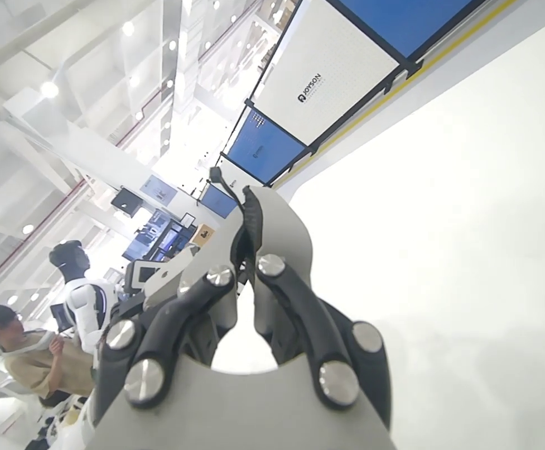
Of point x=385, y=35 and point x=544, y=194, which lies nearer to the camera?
point x=544, y=194

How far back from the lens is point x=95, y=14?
4.48 meters

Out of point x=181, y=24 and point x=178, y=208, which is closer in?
point x=178, y=208

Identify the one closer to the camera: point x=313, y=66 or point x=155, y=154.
point x=313, y=66

